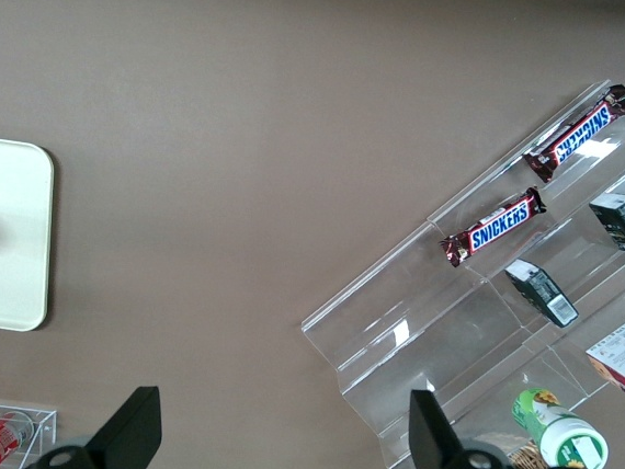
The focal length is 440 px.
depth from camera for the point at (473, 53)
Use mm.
570 millimeters
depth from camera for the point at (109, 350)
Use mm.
635 millimeters
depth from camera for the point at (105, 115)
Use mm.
597 millimeters
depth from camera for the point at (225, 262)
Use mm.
612 millimeters
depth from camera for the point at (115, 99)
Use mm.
594 millimeters
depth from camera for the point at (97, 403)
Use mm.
646 millimeters
